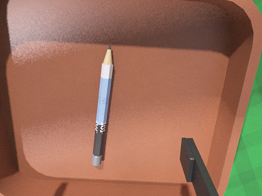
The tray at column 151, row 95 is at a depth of 0.170 meters.
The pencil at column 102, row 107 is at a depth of 0.165 meters.
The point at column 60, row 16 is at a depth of 0.151 meters.
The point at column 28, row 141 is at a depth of 0.184 meters.
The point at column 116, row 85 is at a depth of 0.167 meters.
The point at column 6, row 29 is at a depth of 0.154 meters.
